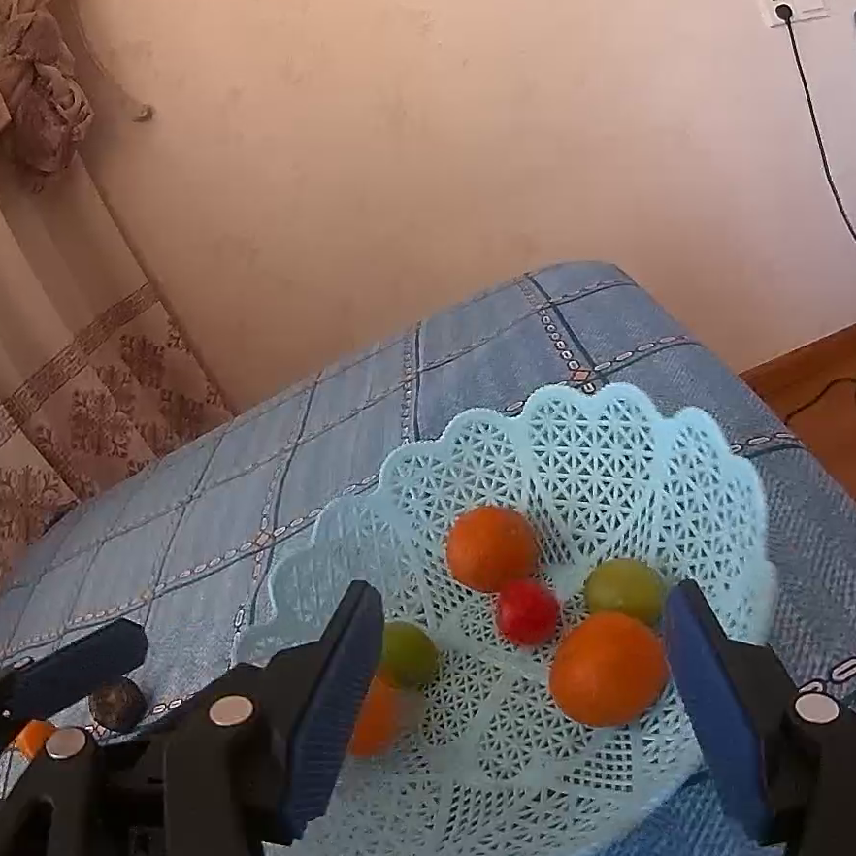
the red tomato width = 2.4 centimeters
the pale blue lattice basket/the green fruit seen at (409, 659) closer to camera = the pale blue lattice basket
